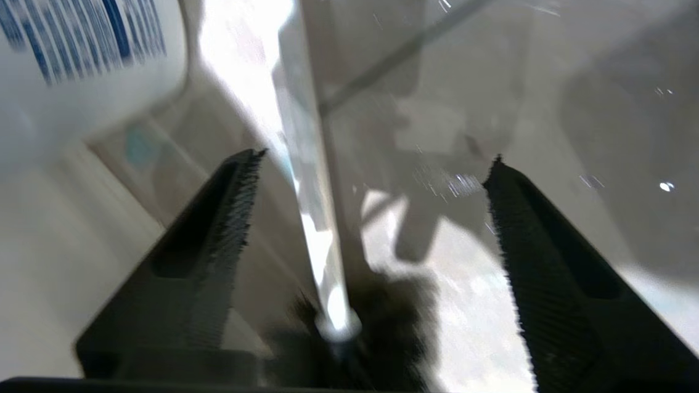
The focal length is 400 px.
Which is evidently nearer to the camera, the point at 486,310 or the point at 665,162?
the point at 665,162

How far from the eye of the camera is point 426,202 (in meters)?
0.180

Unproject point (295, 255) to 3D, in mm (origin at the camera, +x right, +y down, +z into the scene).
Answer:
(-29, 31, 210)

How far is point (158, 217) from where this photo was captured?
0.725ft

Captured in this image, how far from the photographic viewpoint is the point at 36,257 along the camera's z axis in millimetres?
189

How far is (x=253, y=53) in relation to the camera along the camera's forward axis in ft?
0.547

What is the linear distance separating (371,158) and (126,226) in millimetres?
142

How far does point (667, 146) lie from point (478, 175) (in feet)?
0.219

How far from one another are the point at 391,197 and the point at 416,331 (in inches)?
3.10

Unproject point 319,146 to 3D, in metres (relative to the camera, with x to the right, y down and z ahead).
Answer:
(-0.014, -0.022, 0.179)

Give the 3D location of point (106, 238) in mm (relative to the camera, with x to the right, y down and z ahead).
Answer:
(-131, 22, 210)

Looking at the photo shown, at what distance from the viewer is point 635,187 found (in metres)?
0.159

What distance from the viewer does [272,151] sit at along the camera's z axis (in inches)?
7.32

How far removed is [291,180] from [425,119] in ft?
0.225

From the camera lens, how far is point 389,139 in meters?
0.171

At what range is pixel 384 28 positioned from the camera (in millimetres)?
152

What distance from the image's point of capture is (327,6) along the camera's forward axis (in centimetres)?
15.3

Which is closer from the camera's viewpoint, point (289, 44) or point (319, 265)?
point (289, 44)

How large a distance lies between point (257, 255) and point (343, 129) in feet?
0.289

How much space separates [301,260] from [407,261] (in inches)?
2.19
